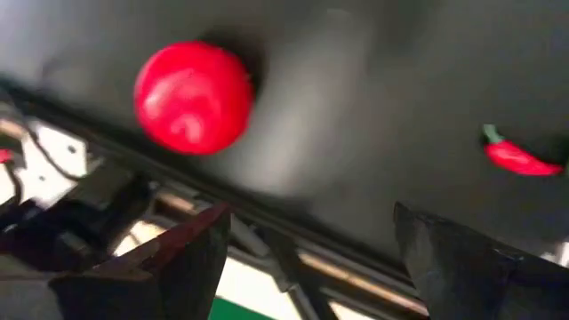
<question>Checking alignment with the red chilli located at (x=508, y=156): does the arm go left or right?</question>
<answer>right</answer>
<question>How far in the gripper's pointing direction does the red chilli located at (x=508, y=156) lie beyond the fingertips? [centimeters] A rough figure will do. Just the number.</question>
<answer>9</answer>
